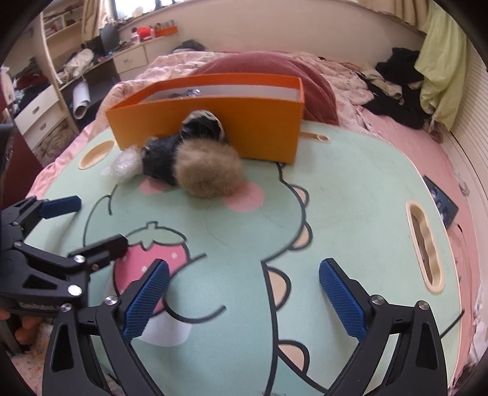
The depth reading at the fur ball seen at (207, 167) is 13 centimeters.
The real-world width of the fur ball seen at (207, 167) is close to 5 centimeters.
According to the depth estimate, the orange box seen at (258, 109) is 14 centimeters from the camera.
